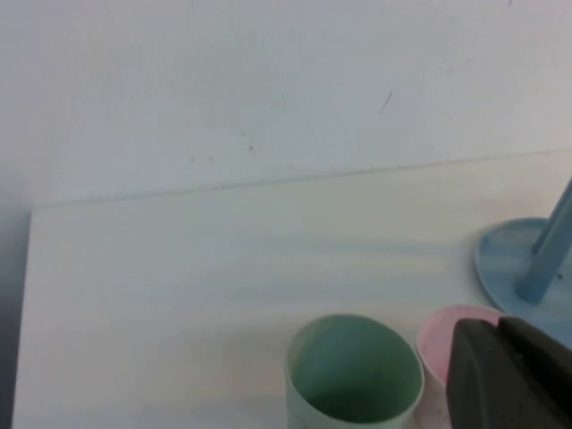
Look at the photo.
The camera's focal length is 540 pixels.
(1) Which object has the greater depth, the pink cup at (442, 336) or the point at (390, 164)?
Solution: point at (390, 164)
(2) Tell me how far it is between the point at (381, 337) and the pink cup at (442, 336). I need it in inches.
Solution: 1.8
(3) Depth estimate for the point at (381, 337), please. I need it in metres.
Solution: 0.334
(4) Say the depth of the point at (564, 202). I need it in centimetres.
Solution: 48.7
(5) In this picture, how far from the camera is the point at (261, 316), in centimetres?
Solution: 44.1
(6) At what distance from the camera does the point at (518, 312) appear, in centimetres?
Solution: 45.8
